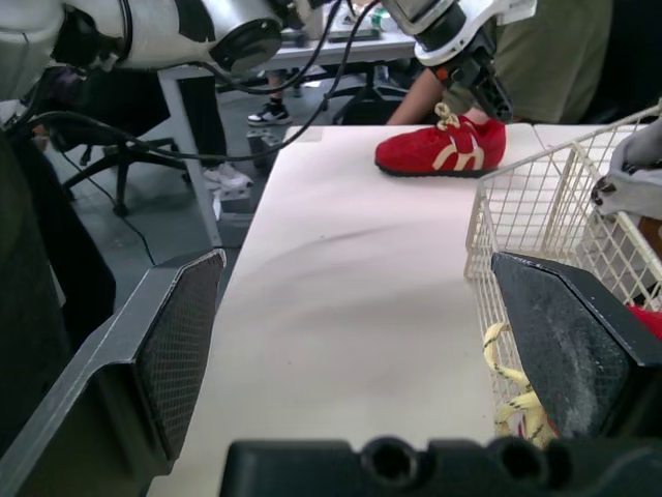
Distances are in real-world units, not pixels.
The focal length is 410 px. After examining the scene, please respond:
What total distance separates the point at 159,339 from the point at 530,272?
74 millimetres

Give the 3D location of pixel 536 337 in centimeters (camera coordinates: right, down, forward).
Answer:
(4.1, 1.8, 8.1)

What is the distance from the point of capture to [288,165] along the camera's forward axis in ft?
1.840

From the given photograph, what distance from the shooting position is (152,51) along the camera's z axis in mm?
300

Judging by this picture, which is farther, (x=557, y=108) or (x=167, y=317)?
(x=557, y=108)

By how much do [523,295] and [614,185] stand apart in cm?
19.2

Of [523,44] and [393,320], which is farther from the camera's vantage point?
[523,44]

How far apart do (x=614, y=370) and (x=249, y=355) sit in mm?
294

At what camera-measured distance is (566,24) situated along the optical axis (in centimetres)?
73.9

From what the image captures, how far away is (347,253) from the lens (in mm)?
409

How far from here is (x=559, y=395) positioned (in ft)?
0.241

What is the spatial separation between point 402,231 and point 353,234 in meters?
0.053

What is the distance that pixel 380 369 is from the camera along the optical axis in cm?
30.4

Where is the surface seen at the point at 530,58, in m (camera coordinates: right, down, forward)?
(0.381, -0.367, 0.770)

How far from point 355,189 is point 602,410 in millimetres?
451

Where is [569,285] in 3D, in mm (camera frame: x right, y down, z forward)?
(43, 7, 73)

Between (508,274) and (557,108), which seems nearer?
(508,274)

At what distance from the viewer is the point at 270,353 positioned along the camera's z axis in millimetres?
324

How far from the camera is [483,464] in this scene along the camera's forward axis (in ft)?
0.145

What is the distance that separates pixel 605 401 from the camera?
63 millimetres

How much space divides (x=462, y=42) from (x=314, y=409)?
33.1cm

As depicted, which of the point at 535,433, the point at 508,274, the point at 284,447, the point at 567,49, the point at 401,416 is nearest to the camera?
the point at 284,447

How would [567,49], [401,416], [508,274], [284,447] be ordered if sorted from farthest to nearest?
[567,49] → [401,416] → [508,274] → [284,447]
